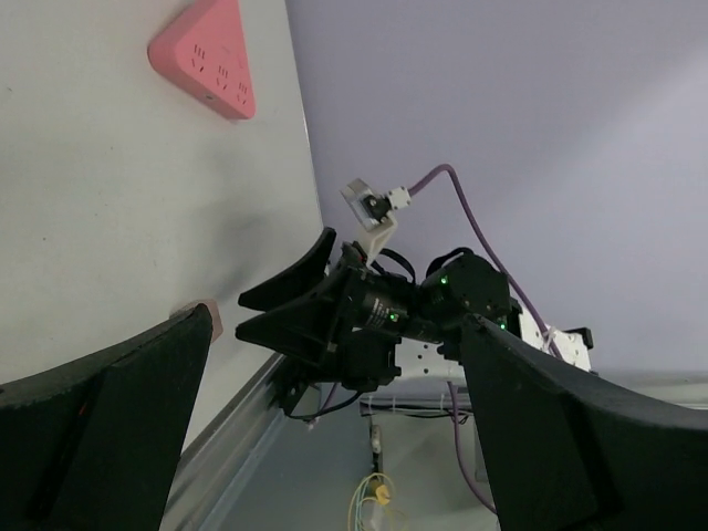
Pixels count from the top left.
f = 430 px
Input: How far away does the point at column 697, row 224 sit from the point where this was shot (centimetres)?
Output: 75.5 centimetres.
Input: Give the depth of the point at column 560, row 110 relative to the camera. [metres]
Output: 0.755 metres.
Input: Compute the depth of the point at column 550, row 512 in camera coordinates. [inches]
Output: 3.2 inches.
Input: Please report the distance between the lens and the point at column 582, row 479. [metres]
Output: 0.070 metres.
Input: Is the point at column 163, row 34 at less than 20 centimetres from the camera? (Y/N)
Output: N.
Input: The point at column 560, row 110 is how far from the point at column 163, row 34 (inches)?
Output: 25.6 inches.
